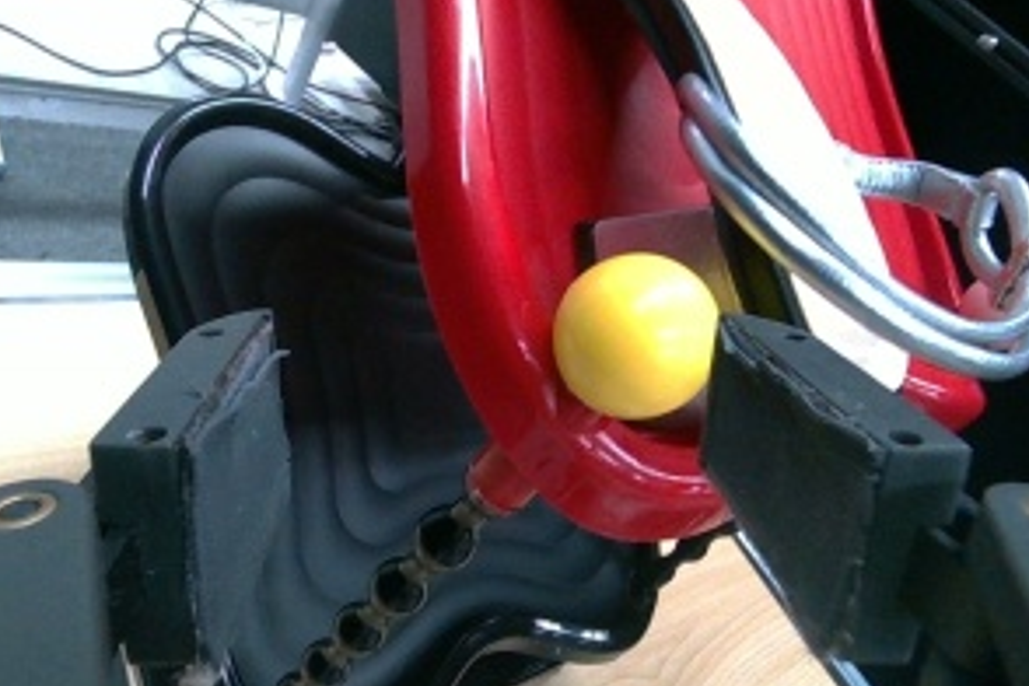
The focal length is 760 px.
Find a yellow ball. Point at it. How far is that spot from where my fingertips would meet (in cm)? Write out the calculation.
Where the fingertips would meet: at (481, 345), depth ≈ 10.8 cm
Yellow ball: at (635, 313), depth ≈ 13.8 cm
Forward = object depth − fingertip depth = 13.8 − 10.8 = 3.0 cm
Right of the fingertips ≈ 2.9 cm
Down from the fingertips ≈ -0.7 cm
Distance = √(forward² + right² + down²) = √(3.0² + 2.9² + (-0.7)²) = 4.2 cm
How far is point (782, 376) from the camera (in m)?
0.09
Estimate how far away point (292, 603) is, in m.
0.33
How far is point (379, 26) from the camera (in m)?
2.12
